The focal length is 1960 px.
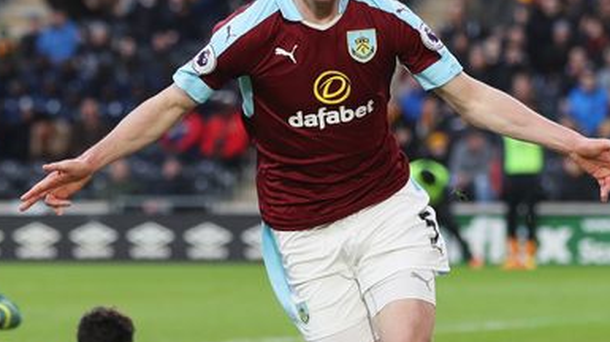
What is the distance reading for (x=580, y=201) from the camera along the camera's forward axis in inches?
1109

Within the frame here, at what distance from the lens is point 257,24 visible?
769 centimetres

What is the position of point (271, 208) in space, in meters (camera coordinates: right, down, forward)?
(-0.14, 0.15, 8.07)

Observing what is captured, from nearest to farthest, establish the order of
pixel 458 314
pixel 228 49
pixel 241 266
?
pixel 228 49 < pixel 458 314 < pixel 241 266

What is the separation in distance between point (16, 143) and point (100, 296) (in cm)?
993

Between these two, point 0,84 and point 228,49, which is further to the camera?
point 0,84

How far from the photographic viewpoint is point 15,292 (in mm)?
22202

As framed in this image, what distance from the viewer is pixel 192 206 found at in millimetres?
29035

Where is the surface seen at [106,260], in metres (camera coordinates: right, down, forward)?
(-2.87, 1.30, 28.33)

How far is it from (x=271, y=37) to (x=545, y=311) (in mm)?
12267

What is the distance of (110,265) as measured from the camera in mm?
28006

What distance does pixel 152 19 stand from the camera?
106ft

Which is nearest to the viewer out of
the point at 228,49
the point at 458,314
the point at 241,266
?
the point at 228,49

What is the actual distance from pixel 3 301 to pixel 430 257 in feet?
9.57

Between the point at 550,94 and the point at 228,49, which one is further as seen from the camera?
the point at 550,94

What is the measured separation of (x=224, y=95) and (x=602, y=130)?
6.23 m

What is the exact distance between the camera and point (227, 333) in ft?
56.6

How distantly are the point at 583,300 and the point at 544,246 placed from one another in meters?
6.87

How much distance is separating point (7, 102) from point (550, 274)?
10.4 m

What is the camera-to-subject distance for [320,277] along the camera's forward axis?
7917mm

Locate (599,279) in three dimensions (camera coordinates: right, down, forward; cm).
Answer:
(367, 135, 2457)

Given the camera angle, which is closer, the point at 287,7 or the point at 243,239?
the point at 287,7

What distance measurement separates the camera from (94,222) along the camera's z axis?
93.2 ft
